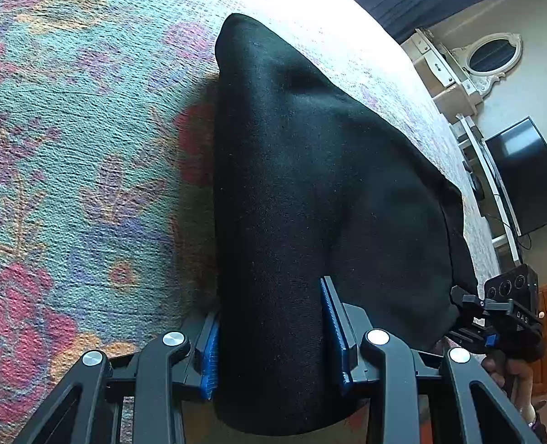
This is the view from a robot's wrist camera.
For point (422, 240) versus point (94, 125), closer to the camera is point (94, 125).
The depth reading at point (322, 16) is 19 in.
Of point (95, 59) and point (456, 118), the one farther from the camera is point (456, 118).
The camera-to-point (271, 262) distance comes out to 4 in.
